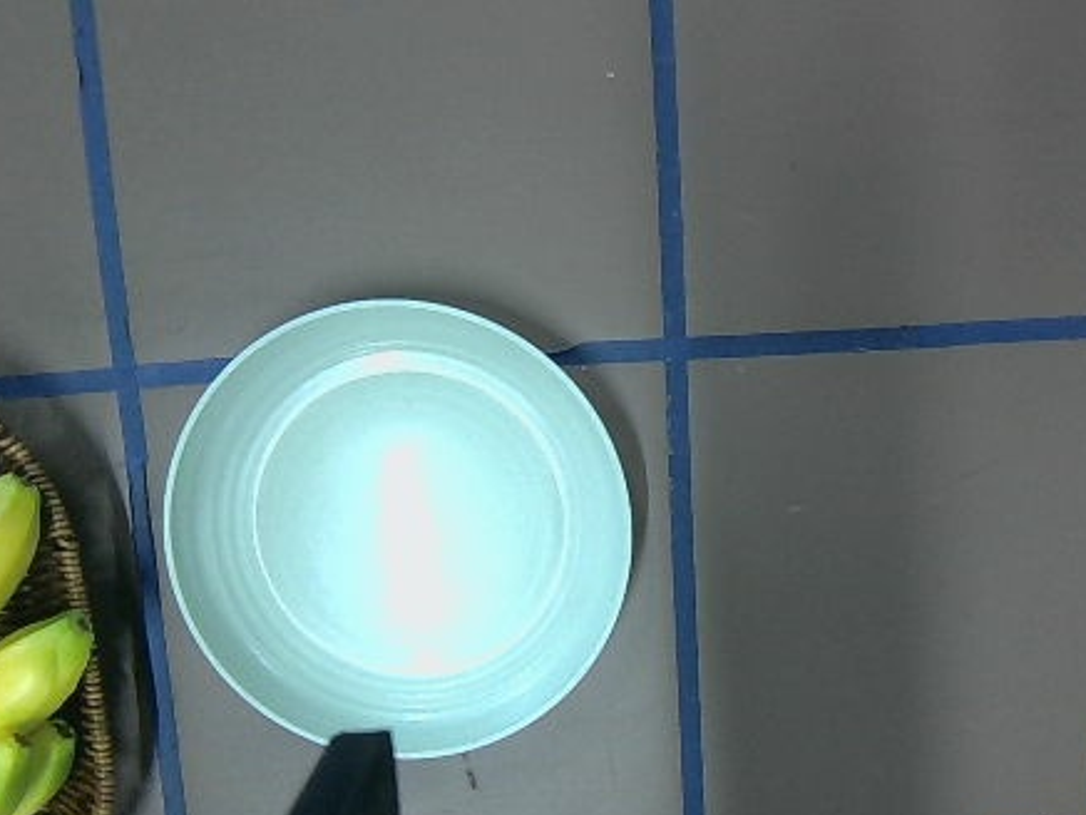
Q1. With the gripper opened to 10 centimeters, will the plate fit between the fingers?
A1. No

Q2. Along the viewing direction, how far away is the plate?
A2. 50.7 centimeters

